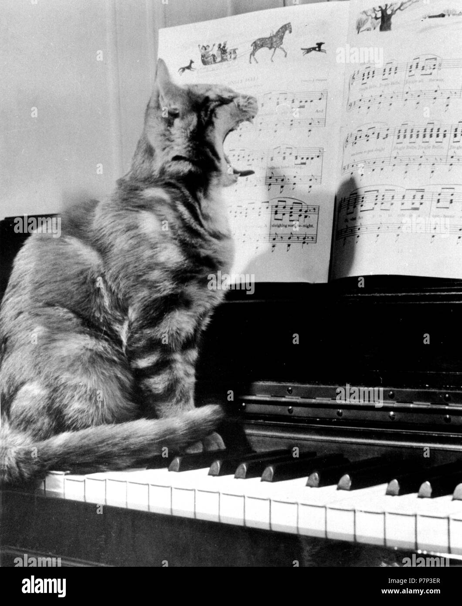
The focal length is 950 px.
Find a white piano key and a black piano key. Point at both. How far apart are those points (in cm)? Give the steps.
White piano key: at (273, 503), depth ≈ 72.9 cm
Black piano key: at (297, 468), depth ≈ 77.3 cm
Gap in the image plane ≈ 2.9 cm
Depth gap = 77.3 − 72.9 = 4.4 cm
Distance = √(gap in the image plane² + depth gap²) = √(2.9² + 4.4²) = 5.3 cm
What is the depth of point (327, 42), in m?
0.855
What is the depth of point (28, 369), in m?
0.960
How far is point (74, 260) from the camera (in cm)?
96.4
